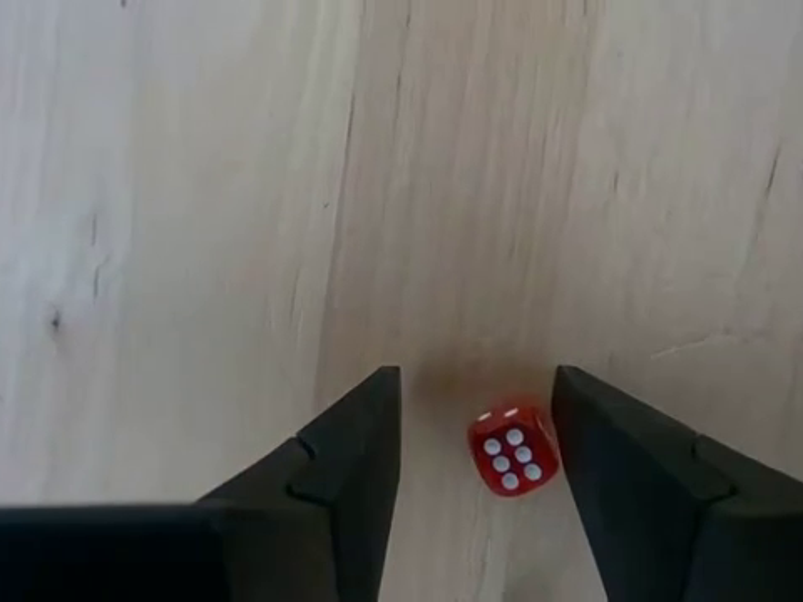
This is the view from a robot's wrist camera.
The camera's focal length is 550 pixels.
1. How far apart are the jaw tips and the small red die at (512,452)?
~1.4 cm
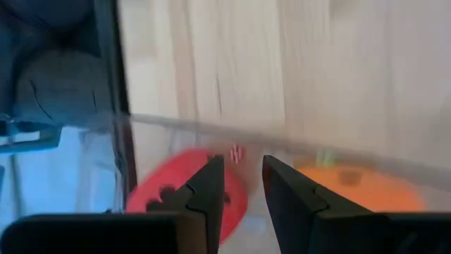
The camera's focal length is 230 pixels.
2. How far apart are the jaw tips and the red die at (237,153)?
~13.6 cm
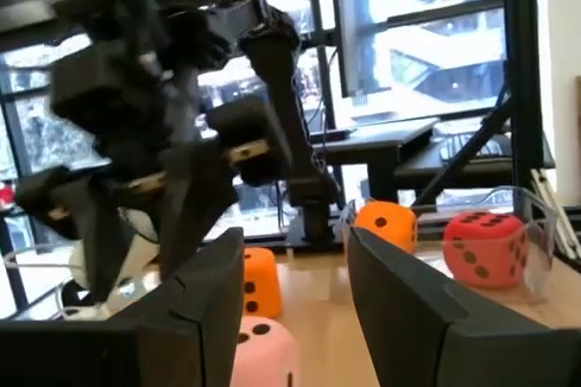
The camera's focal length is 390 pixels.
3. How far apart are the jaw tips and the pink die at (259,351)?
~23.9 cm
